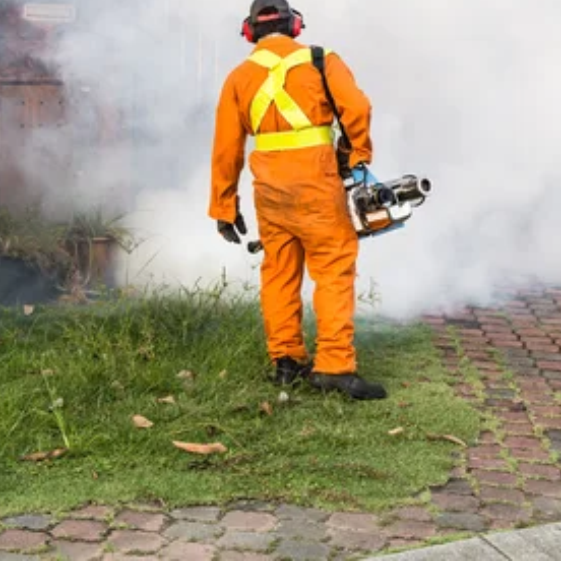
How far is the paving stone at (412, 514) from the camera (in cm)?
404.7
